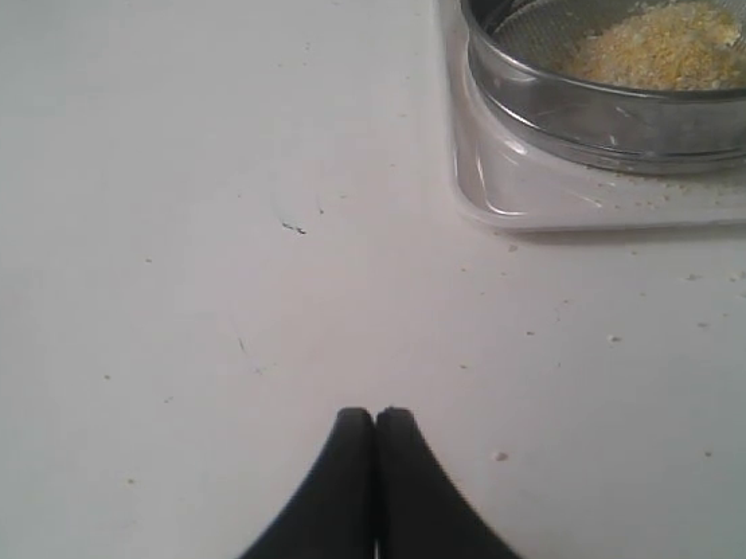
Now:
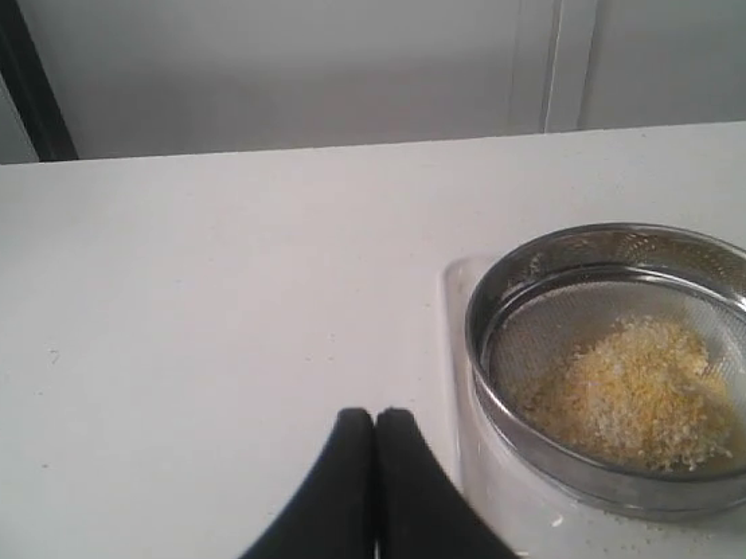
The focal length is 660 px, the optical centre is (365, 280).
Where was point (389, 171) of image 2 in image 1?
out of view
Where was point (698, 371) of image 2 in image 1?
[729, 42]
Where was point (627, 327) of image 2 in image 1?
[647, 10]
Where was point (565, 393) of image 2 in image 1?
[575, 68]
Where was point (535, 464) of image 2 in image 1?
[540, 127]
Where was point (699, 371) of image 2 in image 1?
[730, 42]
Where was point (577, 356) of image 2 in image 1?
[589, 38]
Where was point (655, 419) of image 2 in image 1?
[679, 77]
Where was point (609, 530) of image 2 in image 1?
[622, 190]
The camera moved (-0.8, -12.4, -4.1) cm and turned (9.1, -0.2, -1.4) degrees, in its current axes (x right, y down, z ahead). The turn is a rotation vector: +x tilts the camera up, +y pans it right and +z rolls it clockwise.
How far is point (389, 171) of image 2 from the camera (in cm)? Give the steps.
Same point in image 1: out of view, so can't triangulate
Depth ≈ 66.6 cm
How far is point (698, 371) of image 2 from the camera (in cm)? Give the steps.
Same point in image 1: (729, 42)
Lens distortion: small
Without the rotation = (729, 42) rotated by (-9.1, 0.2, 1.4) degrees = (721, 163)
Parallax in y = 163 − 371 = -208 px
Pixels from centre = 163 − 280 = -117 px
Depth = (focal length × move down − pixels from centre × move ahead) ÷ parallax = (660 × (-12.4) − (-117) × (-4.1)) ÷ (-208) = (-8184 − 479.7) ÷ (-208) = -8663.7 ÷ (-208) = 41.7 cm
